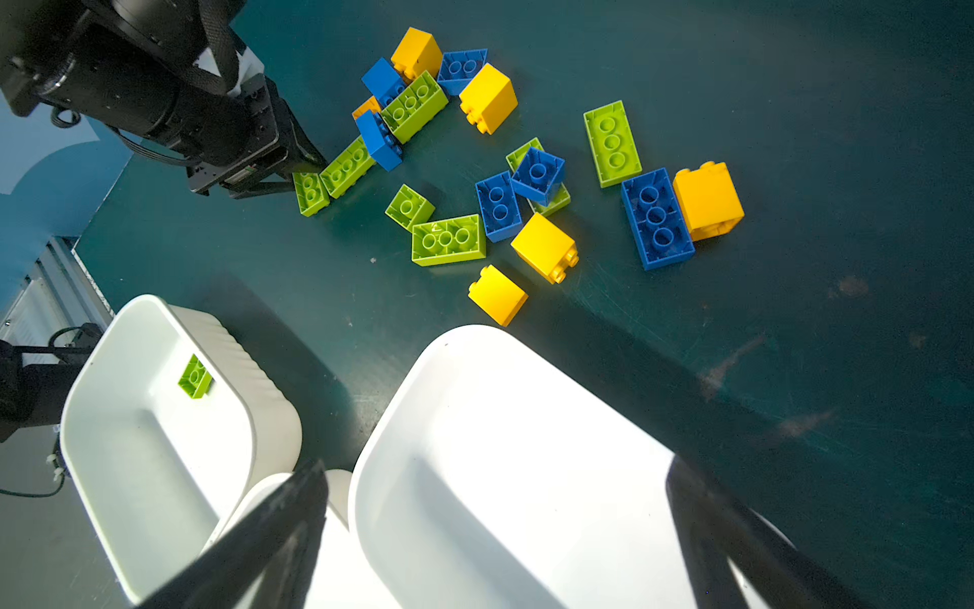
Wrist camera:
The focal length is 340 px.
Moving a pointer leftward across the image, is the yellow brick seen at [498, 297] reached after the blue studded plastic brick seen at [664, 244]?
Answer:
Yes.
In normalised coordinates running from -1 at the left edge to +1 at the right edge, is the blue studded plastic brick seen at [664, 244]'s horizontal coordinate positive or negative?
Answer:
Positive.
